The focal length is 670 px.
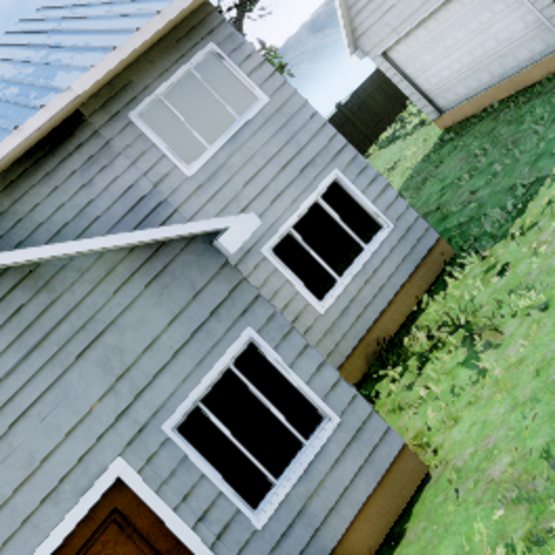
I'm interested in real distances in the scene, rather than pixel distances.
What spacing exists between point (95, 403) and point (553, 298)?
18.1 ft

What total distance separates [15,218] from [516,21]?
464 inches

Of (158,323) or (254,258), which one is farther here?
(254,258)

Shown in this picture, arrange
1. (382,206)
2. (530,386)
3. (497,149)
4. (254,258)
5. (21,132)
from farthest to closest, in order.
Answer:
(497,149) → (382,206) → (254,258) → (21,132) → (530,386)

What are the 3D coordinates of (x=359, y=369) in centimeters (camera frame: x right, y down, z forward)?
(123, 130, 1117)

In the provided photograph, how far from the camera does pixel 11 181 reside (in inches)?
375

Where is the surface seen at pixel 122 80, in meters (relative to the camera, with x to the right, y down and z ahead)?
(-2.49, -3.16, 10.17)

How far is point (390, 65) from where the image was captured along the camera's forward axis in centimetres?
1865

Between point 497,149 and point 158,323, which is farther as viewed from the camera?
point 497,149

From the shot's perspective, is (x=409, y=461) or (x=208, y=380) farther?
(x=409, y=461)

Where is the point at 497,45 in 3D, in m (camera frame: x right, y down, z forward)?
(5.29, -5.65, 15.75)

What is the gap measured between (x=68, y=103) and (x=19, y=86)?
1.83 metres

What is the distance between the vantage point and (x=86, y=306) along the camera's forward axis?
6.92m

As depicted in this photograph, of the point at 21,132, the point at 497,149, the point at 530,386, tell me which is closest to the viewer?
the point at 530,386

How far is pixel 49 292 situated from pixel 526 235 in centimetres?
710

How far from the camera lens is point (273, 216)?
35.6 feet

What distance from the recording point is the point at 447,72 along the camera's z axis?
17606 millimetres

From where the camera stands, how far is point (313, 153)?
1119cm

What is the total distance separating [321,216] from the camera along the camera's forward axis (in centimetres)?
1122

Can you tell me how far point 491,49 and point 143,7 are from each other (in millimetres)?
9348

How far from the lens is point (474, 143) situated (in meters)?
16.1

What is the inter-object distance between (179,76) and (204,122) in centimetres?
87

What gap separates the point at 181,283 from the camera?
7.25 metres
